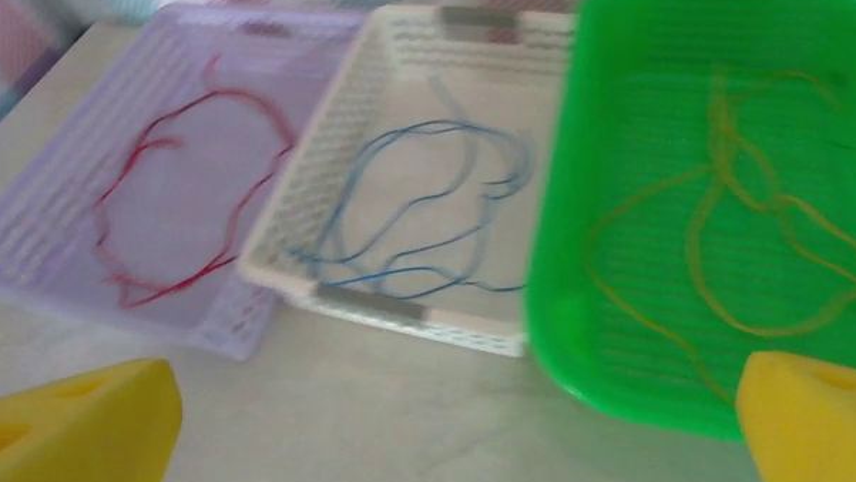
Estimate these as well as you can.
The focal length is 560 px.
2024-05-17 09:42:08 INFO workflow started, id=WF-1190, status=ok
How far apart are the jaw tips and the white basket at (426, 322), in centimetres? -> 26.0 cm
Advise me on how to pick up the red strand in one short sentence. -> Pinch it gently at a raised section and lift slowly so it doesn't snag on the basket.
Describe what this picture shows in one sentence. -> Three plastic baskets in lilac, white and green sit side by side on a pale surface, holding red, blue and yellow strands respectively, with two yellow gripper fingers at the bottom corners.
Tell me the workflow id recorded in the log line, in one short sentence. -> The workflow id is WF-1190.
